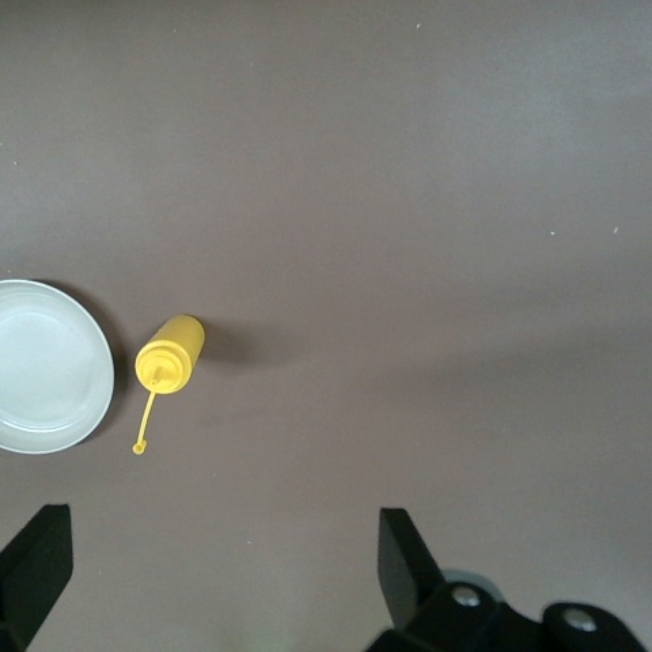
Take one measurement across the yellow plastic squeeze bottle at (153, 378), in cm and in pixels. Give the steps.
True span ≈ 3.9 cm
Opposite edges: (136, 367), (175, 392)
Apparent span = √((175 - 136)² + (392 - 367)²) = 46 px
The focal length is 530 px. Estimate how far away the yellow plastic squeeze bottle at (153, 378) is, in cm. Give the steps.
Distance from the camera = focal length × true span / apparent span = 530 × 3.9 / 46 = 44.9 cm
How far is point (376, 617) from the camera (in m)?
0.65
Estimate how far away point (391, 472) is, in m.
0.61
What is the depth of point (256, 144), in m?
0.54
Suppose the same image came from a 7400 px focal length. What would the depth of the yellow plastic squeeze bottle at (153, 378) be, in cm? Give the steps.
Distance from the camera = focal length × true span / apparent span = 7400 × 3.9 / 46 = 627.4 cm
